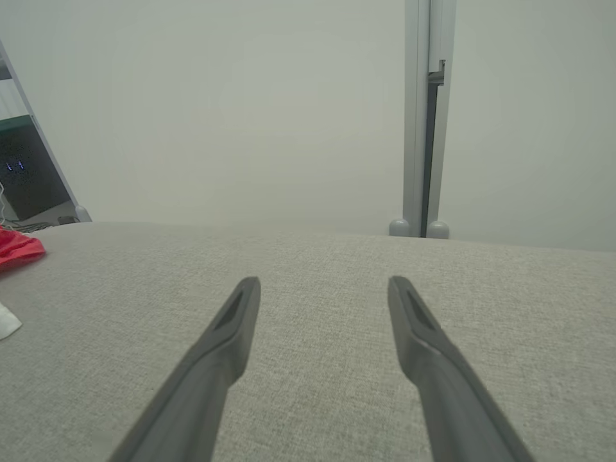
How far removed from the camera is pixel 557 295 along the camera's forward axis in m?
0.190

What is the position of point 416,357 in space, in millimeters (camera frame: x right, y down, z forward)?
(27, 31, 76)

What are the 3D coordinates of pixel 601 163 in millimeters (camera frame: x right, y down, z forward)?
(429, -99, 447)

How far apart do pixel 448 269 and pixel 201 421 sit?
0.213 m

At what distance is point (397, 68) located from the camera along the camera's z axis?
505mm

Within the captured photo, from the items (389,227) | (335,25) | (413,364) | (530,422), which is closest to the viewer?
(413,364)

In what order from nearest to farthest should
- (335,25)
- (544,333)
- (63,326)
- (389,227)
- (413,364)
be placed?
(413,364)
(544,333)
(63,326)
(335,25)
(389,227)

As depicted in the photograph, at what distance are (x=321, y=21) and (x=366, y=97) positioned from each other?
13.3cm

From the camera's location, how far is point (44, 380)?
172 mm

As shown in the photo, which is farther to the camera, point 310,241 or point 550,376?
point 310,241

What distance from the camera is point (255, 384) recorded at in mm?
151

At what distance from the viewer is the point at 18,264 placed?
0.326 meters

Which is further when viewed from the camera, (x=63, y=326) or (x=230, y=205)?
(x=230, y=205)

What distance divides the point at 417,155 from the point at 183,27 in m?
0.485

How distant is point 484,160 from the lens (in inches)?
20.12

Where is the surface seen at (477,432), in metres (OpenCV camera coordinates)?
(0.031, 0.037, 0.054)

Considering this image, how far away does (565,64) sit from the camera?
16.46 inches

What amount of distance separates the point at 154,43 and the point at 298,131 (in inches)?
13.10

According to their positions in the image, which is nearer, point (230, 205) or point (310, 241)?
point (310, 241)

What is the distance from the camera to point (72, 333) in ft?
0.678

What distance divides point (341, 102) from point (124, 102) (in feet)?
1.664

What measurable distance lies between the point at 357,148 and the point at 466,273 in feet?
1.327

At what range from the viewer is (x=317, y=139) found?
60.8 centimetres
